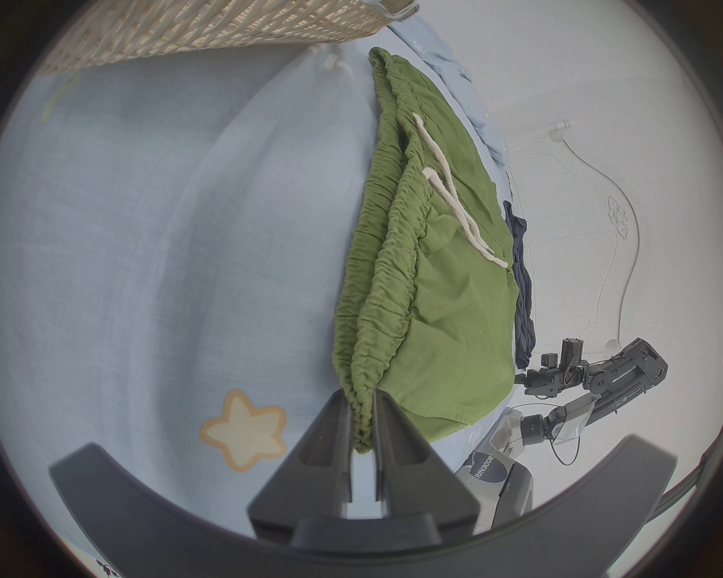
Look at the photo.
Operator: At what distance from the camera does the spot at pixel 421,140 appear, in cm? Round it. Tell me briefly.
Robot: The distance between the lens and the spot at pixel 421,140 is 13 centimeters.
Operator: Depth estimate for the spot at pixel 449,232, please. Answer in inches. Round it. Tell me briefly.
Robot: Seen from the camera, the spot at pixel 449,232 lies at a depth of 5 inches.
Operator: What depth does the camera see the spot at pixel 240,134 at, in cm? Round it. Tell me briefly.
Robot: In camera coordinates, the spot at pixel 240,134 has a depth of 6 centimeters.
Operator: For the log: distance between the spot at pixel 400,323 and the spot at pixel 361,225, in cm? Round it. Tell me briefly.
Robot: The spot at pixel 400,323 and the spot at pixel 361,225 are 6 centimeters apart.
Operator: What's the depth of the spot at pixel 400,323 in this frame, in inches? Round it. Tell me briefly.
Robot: The camera sees the spot at pixel 400,323 at a depth of 4 inches.
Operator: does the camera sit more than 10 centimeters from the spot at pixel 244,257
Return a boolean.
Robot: false
